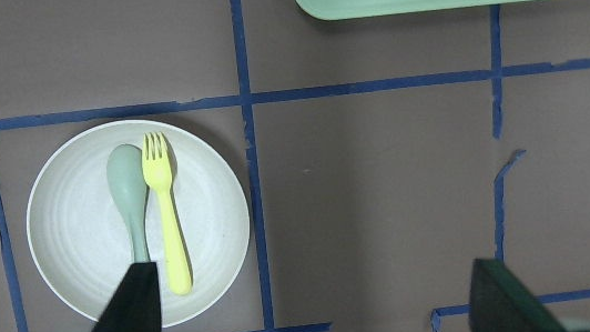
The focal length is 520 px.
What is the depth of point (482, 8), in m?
0.474
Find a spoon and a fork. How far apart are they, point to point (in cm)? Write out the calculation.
Spoon: at (128, 188), depth ≈ 46.7 cm
Fork: at (154, 152), depth ≈ 46.6 cm
Difference in the image plane ≈ 4.0 cm
Depth difference = 46.7 - 46.6 = 0.1 cm
Total distance = √(difference in the image plane² + depth difference²) = √(4.0² + 0.1²) = 4.0 cm
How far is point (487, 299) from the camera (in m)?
0.132
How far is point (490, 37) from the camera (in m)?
0.479
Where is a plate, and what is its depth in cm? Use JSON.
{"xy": [79, 238], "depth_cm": 48.7}
